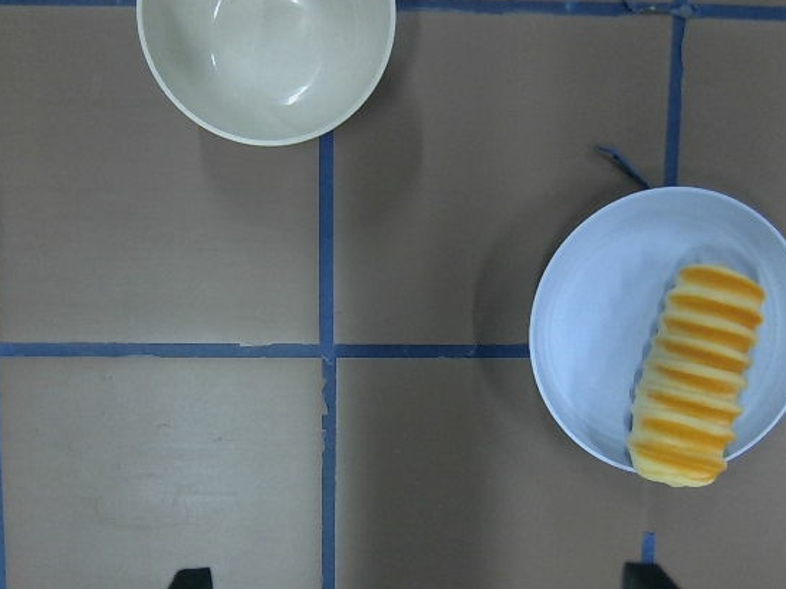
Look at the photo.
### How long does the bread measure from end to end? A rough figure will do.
Measured end to end, the bread is approximately 15 cm.

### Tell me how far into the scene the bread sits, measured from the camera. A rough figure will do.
The bread is at a depth of 44 cm.

